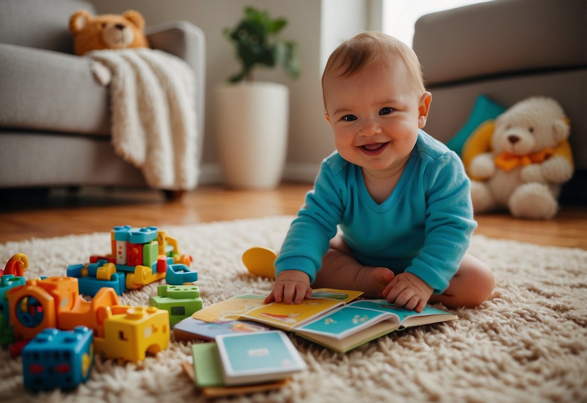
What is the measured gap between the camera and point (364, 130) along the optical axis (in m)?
0.68

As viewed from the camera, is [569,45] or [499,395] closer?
[499,395]

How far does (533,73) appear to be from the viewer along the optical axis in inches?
74.1

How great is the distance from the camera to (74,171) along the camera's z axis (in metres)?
1.69

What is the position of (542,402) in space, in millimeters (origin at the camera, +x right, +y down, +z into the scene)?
(226, 182, 429)

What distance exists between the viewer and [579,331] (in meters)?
0.59

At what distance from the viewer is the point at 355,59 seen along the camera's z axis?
680 millimetres

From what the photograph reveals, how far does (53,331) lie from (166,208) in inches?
54.5

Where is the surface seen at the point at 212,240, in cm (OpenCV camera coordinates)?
(-21, 10, 120)

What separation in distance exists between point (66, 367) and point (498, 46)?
195cm

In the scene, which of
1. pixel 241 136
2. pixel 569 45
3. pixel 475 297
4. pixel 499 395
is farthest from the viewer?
pixel 241 136

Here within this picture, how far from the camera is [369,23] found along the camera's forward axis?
9.97ft

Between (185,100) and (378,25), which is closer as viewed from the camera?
(185,100)

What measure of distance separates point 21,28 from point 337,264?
1900 mm

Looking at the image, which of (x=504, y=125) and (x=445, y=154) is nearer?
(x=445, y=154)

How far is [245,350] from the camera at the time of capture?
1.61 ft

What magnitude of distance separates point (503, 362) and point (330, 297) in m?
0.24

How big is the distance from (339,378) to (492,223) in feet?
4.02

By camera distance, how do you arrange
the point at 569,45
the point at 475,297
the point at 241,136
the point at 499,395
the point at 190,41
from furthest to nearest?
the point at 241,136
the point at 190,41
the point at 569,45
the point at 475,297
the point at 499,395

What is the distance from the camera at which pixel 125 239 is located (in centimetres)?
78

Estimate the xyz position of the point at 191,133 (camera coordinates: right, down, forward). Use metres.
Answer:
(-0.42, -0.28, 1.94)

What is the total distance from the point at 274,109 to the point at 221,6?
2.90 feet

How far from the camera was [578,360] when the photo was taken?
505 mm
